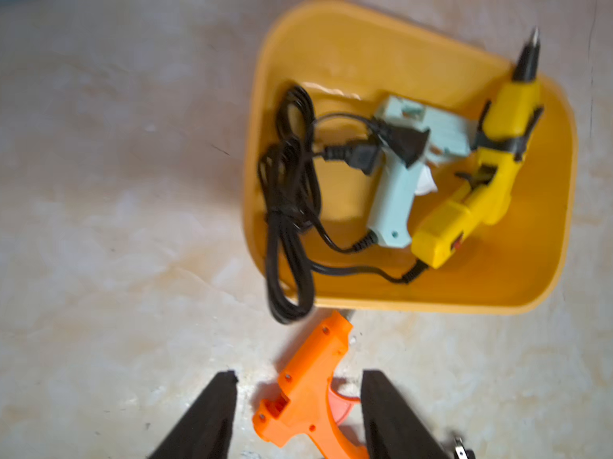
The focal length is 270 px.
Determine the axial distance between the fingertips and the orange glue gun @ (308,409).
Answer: 6.1cm.
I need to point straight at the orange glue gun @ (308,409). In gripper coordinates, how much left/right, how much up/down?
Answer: 0.8cm right and 11.2cm down.
